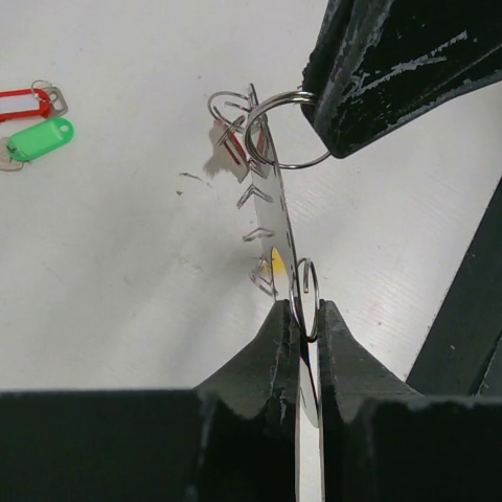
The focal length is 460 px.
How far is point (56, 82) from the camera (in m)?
0.349
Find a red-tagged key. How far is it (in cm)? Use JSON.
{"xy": [5, 105], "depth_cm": 33.4}
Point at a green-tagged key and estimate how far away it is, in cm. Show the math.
Pixel: (46, 136)
Edges: (10, 152), (71, 126)
Size in the image = sqrt((71 - 10)**2 + (152 - 126)**2) = 66 px
True size ~ 4.7 cm
Distance from the camera = focal length * true size / size in the image = 460 * 4.7 / 66 = 32.8 cm
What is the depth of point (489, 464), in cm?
3.1
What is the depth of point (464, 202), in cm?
41.2
